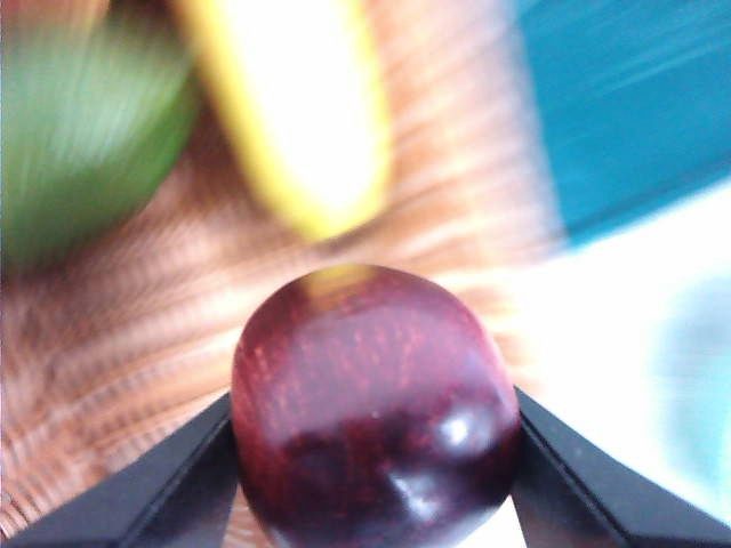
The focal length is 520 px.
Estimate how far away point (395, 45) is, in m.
0.18
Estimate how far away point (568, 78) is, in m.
0.25
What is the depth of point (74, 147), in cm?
14.7
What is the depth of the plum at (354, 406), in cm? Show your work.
True span ≈ 5.7 cm
Endpoints: (232, 406), (519, 406)
Apparent span = 519 − 232 = 287 px
Distance from the camera = focal length × true span ÷ apparent span = 520 × 5.7 ÷ 287 = 10.3 cm
